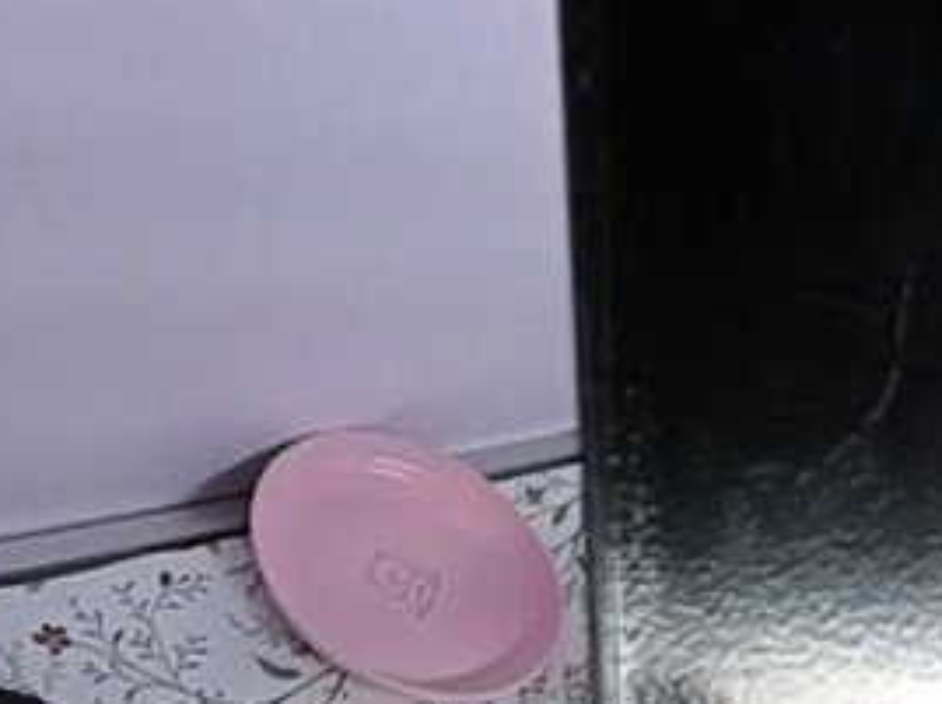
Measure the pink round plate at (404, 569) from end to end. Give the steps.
Physical span ≈ 19.9 cm
Opposite edges: (257, 492), (554, 641)
Span in pixels = √((554 - 257)² + (641 - 492)²) = 332 px
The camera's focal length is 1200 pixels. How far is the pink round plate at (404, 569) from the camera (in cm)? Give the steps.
Distance = focal length × physical span / span in pixels = 1200 × 19.9 / 332 = 71.9 cm
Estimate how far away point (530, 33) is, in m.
0.58
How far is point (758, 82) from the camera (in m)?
0.11
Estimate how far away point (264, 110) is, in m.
0.50
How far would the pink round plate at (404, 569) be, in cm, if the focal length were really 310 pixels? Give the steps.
Distance = focal length × physical span / span in pixels = 310 × 19.9 / 332 = 18.6 cm
